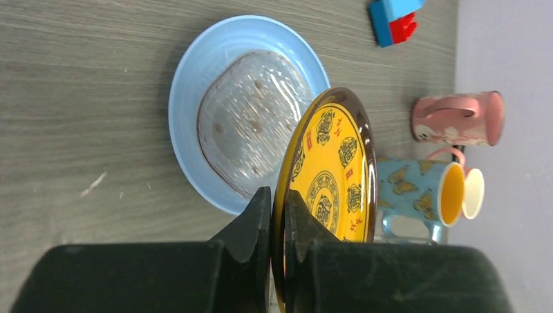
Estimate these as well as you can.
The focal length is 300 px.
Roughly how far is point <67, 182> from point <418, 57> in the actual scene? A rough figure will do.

0.55 m

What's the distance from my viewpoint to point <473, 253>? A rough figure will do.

0.03 m

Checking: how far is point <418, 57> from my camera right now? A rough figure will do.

0.53 m

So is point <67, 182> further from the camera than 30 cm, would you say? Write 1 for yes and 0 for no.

0

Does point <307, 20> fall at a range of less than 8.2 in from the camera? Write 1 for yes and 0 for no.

0

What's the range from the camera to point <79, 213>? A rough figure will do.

0.23 m

